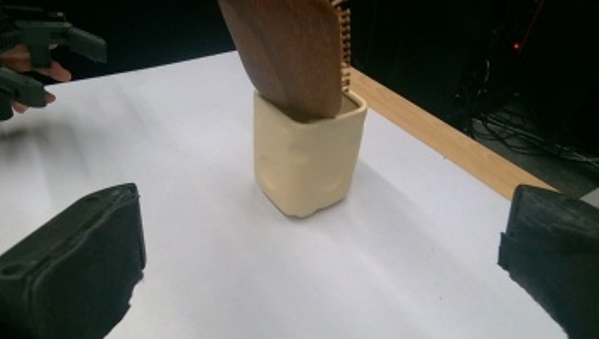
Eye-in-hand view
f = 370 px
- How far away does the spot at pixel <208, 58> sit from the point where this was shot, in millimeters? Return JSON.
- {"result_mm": 623}
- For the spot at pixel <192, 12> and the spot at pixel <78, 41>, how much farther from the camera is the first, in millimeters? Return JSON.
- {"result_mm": 423}
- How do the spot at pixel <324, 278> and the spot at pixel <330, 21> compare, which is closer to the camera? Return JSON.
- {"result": "spot at pixel <330, 21>"}
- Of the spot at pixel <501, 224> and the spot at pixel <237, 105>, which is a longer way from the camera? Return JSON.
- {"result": "spot at pixel <237, 105>"}
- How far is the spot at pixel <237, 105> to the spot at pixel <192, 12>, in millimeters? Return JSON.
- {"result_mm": 406}
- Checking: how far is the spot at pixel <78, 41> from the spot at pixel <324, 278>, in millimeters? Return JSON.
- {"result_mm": 341}
